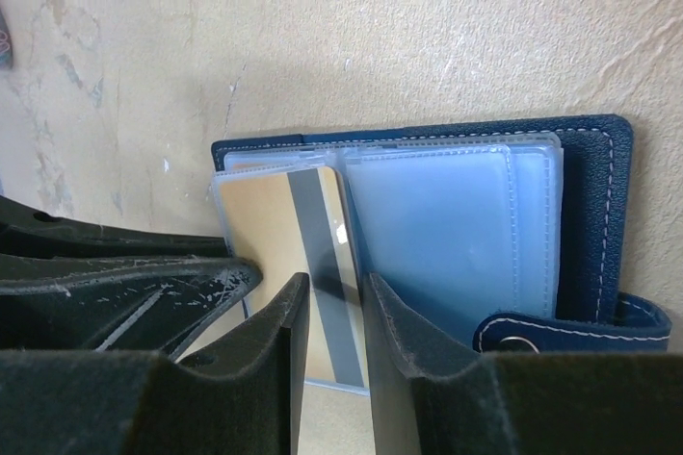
For alignment with the card holder at (607, 321), the direction of travel is right.
The card holder at (607, 321) lies at roughly 0.099 m from the camera.
